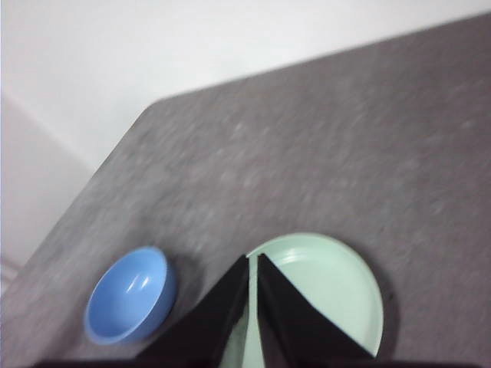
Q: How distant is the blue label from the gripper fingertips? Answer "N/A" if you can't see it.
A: N/A
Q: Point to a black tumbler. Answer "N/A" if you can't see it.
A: N/A
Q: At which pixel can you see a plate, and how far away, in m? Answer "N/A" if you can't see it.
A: [330, 287], 0.387 m
